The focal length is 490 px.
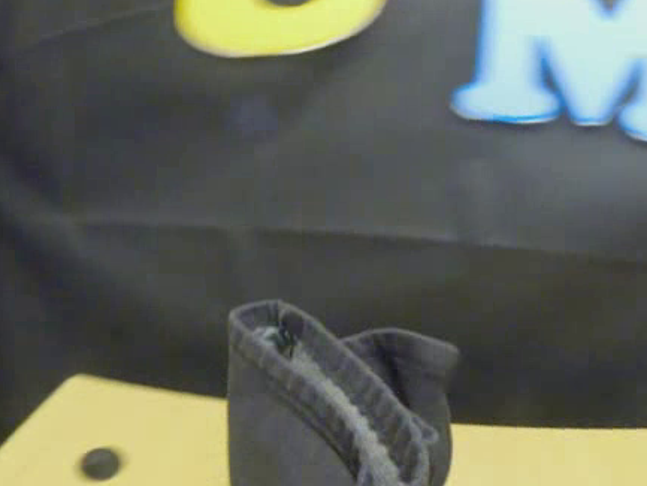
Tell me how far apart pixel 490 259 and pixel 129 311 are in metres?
0.690

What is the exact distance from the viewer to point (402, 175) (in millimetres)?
696

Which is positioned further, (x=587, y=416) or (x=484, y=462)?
(x=587, y=416)

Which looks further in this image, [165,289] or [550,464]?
[165,289]

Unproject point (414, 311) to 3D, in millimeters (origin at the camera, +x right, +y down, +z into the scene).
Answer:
(145, 124, 745)

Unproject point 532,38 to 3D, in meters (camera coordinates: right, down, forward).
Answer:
(0.278, -0.346, 0.581)

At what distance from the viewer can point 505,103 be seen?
0.623m

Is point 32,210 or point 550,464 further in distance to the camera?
point 32,210

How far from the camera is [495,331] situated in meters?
0.717

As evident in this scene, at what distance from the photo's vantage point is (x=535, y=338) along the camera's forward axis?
2.300ft

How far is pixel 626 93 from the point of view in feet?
1.851

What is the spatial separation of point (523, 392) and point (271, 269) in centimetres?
49.4

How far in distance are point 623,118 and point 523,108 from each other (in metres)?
0.152

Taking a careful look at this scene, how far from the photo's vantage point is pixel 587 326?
67.5 cm

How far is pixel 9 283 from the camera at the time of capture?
0.971 metres

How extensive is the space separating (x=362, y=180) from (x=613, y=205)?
0.383 m

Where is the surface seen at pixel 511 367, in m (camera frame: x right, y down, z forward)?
(0.311, 0.230, 0.722)

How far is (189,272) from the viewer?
840 mm

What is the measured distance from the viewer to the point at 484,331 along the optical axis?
72.1 cm

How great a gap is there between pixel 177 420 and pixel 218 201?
402 mm

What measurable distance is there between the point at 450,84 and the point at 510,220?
0.803ft
